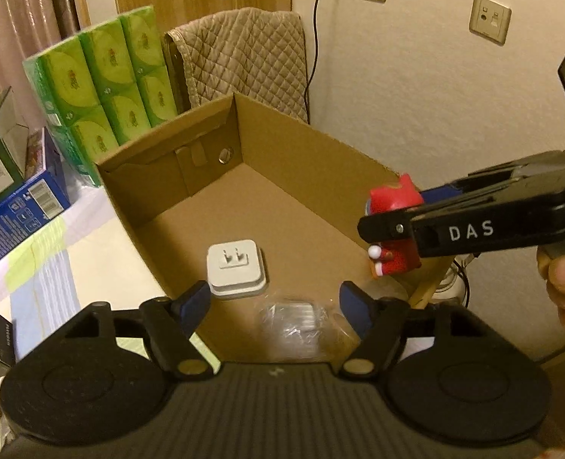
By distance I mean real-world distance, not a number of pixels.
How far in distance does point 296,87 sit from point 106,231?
67.3 cm

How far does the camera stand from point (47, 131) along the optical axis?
0.43 m

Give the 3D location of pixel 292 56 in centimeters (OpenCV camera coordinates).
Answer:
(3.0, -49.4, 70.7)

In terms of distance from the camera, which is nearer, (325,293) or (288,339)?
(288,339)

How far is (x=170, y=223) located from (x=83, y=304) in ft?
0.56

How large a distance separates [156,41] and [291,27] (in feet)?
1.36

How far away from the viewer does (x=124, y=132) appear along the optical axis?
1.439ft

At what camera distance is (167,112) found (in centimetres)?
52.2

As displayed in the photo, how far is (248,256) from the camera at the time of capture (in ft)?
1.02

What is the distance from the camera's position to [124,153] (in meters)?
0.29

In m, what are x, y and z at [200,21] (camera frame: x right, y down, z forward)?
(-0.183, -0.466, 0.492)

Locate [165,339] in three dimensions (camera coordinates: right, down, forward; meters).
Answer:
(-0.033, 0.032, 0.072)

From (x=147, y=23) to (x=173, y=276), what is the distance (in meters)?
0.44

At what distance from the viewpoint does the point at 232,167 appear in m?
0.44

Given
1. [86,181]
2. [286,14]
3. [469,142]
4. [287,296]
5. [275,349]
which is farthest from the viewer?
[286,14]

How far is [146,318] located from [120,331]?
1.2 cm

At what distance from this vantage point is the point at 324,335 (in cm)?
28.4

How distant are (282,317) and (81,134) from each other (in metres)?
0.41

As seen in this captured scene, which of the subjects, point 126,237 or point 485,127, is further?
point 485,127

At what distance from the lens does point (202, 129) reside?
1.155 feet

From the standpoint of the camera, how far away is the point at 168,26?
475 mm

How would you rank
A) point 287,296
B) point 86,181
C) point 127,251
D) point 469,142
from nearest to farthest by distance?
1. point 287,296
2. point 127,251
3. point 86,181
4. point 469,142

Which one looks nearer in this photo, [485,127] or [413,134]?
[485,127]
